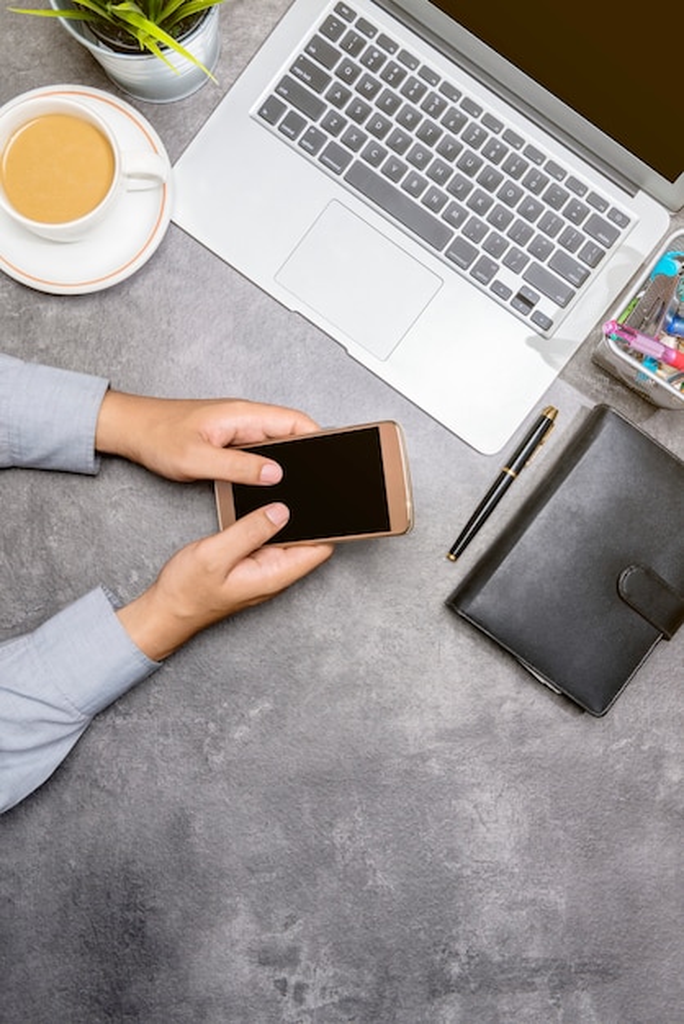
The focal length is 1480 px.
3D dist the keyboard key at (400,206) to pixel (606,596)	0.33m
distance from camera to the laptop trackpad at (359,280)	1.13m
Distance (pixel (501,799), the black pen at (504,480))	0.25m
the black pen at (504,480) depth estimate	1.13m
the smartphone at (331,485) distance from lens	1.06m
distance from the smartphone at (331,485) to the laptop trackpad at (359,280)	0.17m
the keyboard key at (400,206) distance from viewpoint	1.11m
